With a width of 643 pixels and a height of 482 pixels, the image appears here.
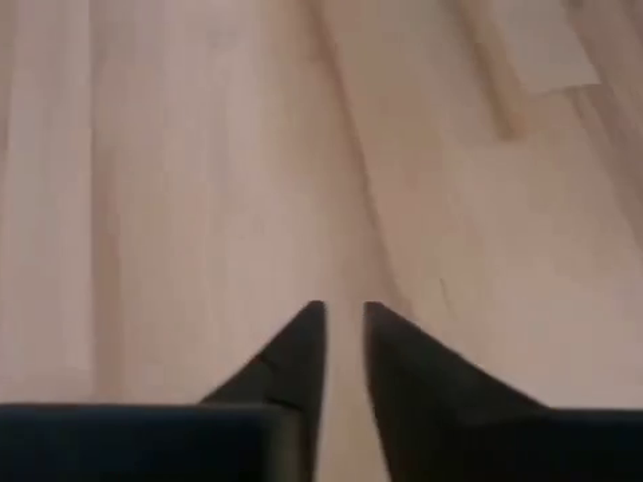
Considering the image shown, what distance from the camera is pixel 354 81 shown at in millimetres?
235

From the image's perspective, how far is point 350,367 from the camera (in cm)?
18.3

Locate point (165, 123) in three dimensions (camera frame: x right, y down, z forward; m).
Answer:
(-0.084, -0.063, 0.229)

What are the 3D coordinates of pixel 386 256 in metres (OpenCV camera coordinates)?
(0.030, 0.007, 0.200)

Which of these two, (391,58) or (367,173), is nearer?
(367,173)

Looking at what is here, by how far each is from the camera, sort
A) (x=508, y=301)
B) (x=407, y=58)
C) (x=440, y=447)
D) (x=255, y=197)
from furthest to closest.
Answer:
(x=407, y=58) → (x=255, y=197) → (x=508, y=301) → (x=440, y=447)

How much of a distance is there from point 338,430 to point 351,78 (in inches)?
6.92

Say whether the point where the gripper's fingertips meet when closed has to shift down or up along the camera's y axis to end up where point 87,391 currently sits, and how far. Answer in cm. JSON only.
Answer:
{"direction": "down", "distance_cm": 4.6}

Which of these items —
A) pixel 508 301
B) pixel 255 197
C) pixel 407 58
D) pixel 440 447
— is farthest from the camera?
pixel 407 58

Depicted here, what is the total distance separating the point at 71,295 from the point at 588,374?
0.23m

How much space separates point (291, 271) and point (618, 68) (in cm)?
20.3

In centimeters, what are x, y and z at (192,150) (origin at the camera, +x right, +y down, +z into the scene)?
(-6.7, -4.7, 22.3)

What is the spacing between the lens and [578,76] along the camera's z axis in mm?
231

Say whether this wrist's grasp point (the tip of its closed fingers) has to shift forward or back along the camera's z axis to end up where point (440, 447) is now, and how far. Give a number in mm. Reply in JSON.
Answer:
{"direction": "back", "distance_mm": 46}

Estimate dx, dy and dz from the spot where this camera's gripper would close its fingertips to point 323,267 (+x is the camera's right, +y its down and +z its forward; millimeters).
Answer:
(-7, -7, 90)

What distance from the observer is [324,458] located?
171mm

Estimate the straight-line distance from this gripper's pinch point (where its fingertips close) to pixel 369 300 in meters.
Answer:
0.09

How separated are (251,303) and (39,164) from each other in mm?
139

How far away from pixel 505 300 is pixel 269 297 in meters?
0.10

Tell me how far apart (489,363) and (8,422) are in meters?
0.18

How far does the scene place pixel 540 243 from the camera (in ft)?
0.66

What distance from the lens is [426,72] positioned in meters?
0.23

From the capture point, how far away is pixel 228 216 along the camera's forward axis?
20.9cm

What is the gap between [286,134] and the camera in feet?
0.74

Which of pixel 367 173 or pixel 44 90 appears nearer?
pixel 367 173

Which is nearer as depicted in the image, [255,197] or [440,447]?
[440,447]

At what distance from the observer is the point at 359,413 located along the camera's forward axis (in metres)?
0.18
